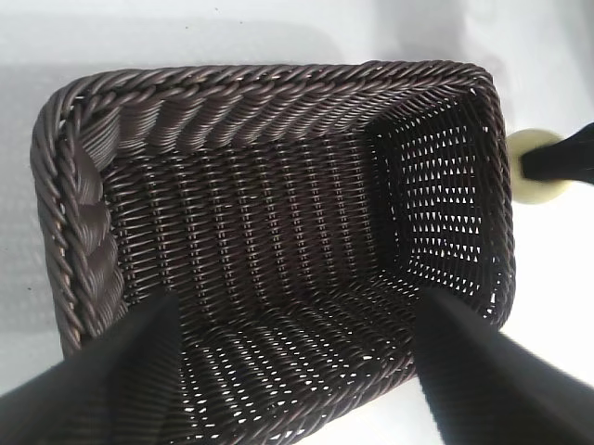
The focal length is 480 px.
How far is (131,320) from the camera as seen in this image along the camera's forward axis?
0.097 m

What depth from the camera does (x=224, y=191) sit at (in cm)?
31.6

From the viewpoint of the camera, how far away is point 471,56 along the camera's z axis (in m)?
0.448

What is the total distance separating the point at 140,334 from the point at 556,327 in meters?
0.535

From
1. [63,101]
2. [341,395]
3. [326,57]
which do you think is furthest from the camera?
[326,57]

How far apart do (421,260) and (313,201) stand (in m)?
0.098

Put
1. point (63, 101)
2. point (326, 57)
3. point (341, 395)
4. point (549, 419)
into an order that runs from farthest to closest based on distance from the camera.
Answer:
point (326, 57) > point (341, 395) > point (63, 101) > point (549, 419)

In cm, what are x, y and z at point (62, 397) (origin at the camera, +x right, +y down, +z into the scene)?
(-3.5, 2.8, 7.1)

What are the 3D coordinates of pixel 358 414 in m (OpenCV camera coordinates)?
(0.044, 0.164, 0.384)

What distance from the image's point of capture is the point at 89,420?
6.7cm

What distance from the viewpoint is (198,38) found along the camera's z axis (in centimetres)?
31.4

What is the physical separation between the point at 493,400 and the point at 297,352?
0.702ft

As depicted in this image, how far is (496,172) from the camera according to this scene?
0.316 m

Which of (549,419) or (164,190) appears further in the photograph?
(164,190)

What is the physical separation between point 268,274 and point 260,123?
10.7cm

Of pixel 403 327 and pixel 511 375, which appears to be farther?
pixel 403 327

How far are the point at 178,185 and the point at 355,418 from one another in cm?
23.2

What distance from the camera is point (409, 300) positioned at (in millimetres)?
340

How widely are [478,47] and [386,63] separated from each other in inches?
9.16

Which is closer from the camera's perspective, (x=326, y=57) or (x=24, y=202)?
(x=24, y=202)

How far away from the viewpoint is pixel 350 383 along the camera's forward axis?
0.864 feet

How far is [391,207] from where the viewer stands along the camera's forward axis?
0.381m

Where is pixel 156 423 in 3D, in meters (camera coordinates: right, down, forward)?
(-0.031, 0.046, 0.103)
